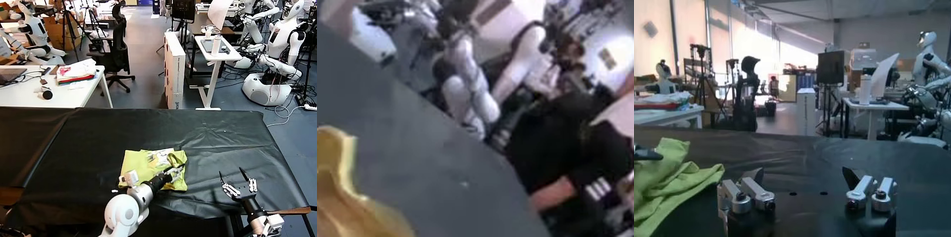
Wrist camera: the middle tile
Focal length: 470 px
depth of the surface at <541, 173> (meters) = 3.234
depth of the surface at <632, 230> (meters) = 3.287
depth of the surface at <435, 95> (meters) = 2.304
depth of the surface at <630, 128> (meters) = 2.914
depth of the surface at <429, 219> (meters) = 0.449
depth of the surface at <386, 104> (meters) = 0.553
